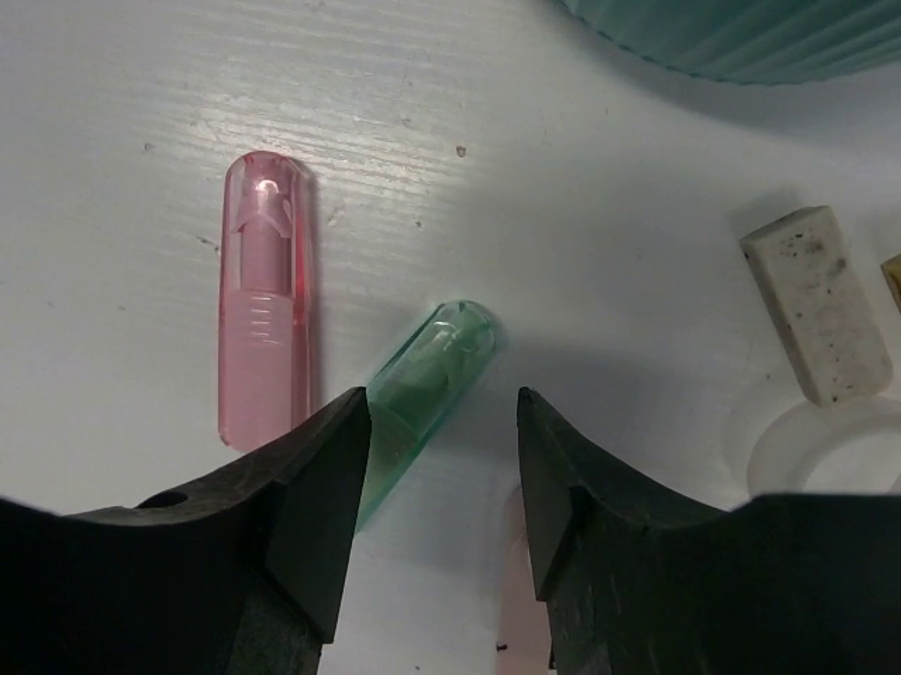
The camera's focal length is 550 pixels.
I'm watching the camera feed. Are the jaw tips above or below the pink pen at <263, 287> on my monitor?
Below
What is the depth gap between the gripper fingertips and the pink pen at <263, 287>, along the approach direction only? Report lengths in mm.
24 mm
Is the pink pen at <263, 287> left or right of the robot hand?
Left
